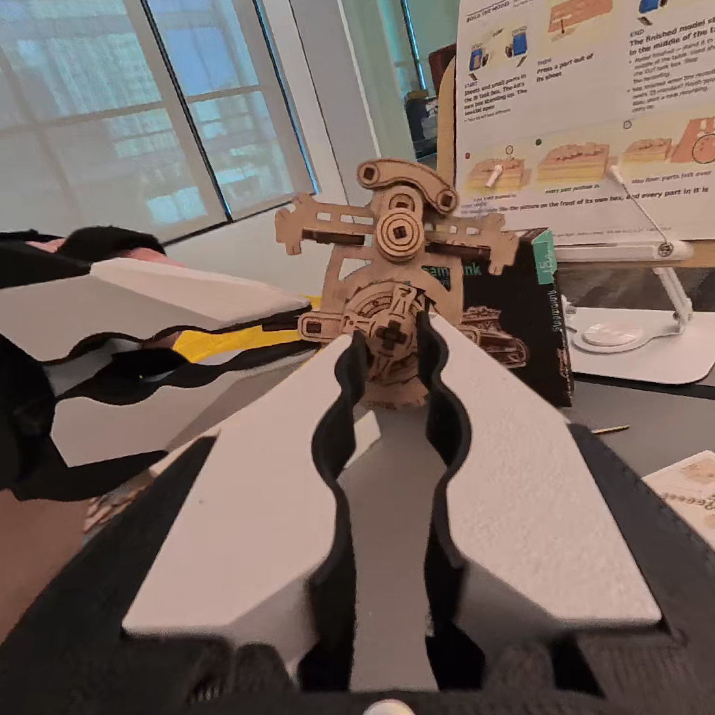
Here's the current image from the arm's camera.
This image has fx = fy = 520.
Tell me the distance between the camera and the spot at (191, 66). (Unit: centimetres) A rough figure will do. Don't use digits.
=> three hundred thirteen centimetres
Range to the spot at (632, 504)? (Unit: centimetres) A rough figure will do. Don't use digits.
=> eight centimetres
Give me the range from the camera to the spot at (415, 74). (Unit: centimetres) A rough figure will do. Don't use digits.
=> four hundred twenty-seven centimetres
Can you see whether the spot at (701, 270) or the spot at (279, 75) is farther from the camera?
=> the spot at (279, 75)
